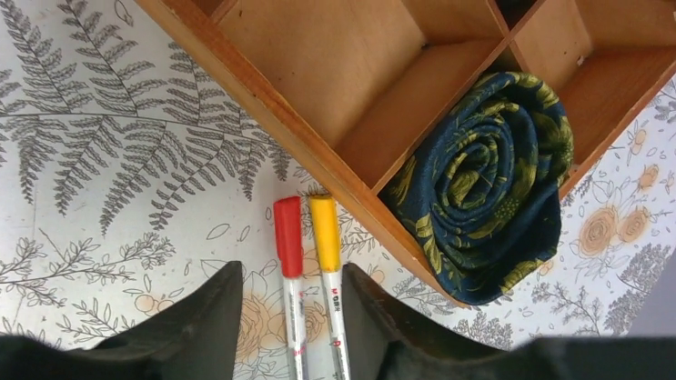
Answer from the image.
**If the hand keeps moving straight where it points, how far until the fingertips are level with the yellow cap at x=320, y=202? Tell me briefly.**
Approx. 1.9 in.

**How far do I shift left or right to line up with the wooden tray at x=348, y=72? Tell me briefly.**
From here, 1.0 in to the right.

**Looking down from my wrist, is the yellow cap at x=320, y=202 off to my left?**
nope

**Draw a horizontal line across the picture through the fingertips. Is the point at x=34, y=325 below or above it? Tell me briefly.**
The point at x=34, y=325 appears below the fingertips in the picture.

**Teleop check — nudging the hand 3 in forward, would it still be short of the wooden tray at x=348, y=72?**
yep

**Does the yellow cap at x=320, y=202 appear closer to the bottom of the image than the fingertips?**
Nope.

